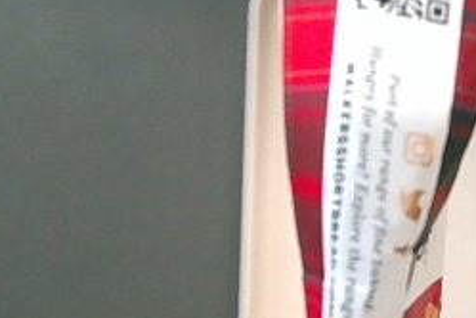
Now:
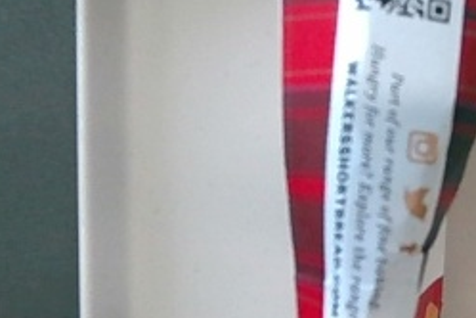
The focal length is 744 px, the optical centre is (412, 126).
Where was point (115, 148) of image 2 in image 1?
[264, 100]
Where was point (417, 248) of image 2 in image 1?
moved
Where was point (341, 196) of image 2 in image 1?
moved
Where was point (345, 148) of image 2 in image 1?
moved
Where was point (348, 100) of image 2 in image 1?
moved
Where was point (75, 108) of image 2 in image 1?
[243, 78]
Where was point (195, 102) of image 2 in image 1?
hidden
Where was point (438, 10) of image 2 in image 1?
moved
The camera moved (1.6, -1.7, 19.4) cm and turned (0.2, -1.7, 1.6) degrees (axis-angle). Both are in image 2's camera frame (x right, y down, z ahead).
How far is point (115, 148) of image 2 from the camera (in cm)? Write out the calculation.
Same point in image 1: (264, 100)
Lens distortion: small
With the camera's turn undone = (264, 100) rotated by (-0.2, 1.7, -1.6) degrees = (286, 107)
Shift in x = 286 - 115 = 171 px
Pixels from centre = 286 - 412 = -126 px
Depth = (focal length * move right - pixels from centre * move ahead) / shift = (744 * 1.6 - (-126) * 19.4) / 171 = (1190.4 - (-2444.4)) / 171 = 3634.8 / 171 = 21.3 cm
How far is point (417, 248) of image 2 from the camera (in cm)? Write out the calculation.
Same point in image 1: it moved, so can't triangulate
Depth by eye ≈ 11.0 cm
